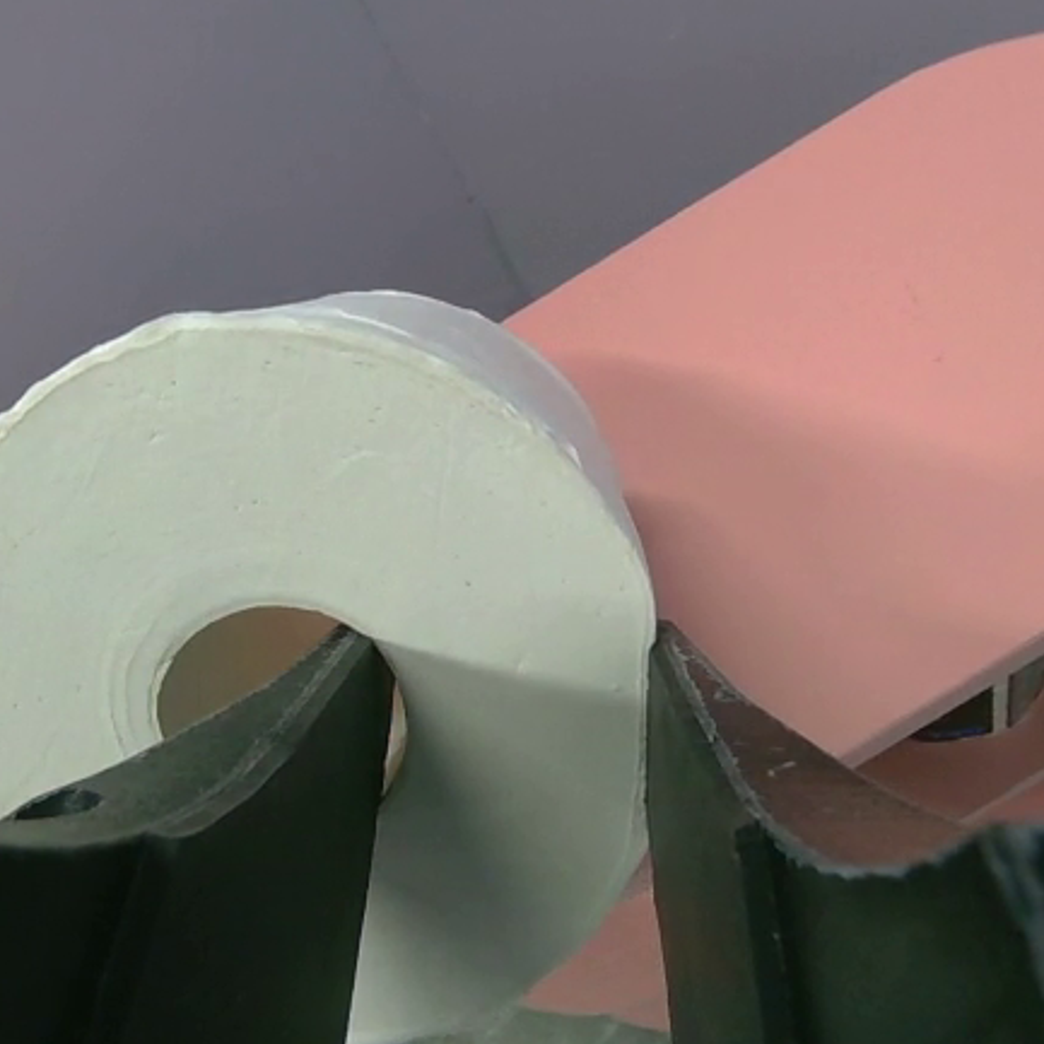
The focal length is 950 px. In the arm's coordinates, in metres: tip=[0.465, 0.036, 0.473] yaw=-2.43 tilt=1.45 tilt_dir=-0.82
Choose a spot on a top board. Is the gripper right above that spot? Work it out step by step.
Top board: at (948, 350)
Spot straight below the gripper: (521, 634)
Offset right in the picture: about 0.090 m
Offset up in the picture: about 0.114 m
Picture right, in the arm's axes = (cos(yaw), sin(yaw)) = (cos(-2.43), sin(-2.43)) = (-0.757, -0.653)
Picture up, in the arm's axes = (-sin(yaw), cos(yaw)) = (0.653, -0.757)
Move = offset right * picture right + offset up * picture up = 0.090 * (-0.757, -0.653) + 0.114 * (0.653, -0.757) = (0.006, -0.145) m
Goal = tip + move = (0.465, 0.036) + (0.006, -0.145) = (0.471, -0.109) m
Distance to move = sqrt(0.006^2 + (-0.145)^2) = 0.145 m
Lined up (within 0.02 m)? 0.145 >= 0.02, so no
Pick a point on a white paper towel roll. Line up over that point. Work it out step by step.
White paper towel roll: at (276, 490)
Spot straight below the gripper: (521, 634)
Offset right in the picture: about -0.018 m
Offset up in the picture: about 0.002 m
Picture right, in the arm's axes = (cos(yaw), sin(yaw)) = (cos(-2.43), sin(-2.43)) = (-0.757, -0.653)
Picture up, in the arm's axes = (-sin(yaw), cos(yaw)) = (0.653, -0.757)
Move = offset right * picture right + offset up * picture up = -0.018 * (-0.757, -0.653) + 0.002 * (0.653, -0.757) = (0.015, 0.010) m
Goal = tip + move = (0.465, 0.036) + (0.015, 0.010) = (0.480, 0.046) m
Distance to move = sqrt(0.015^2 + 0.010^2) = 0.018 m
Lined up to begin with (within 0.02 m)? 0.018 < 0.02, so yes
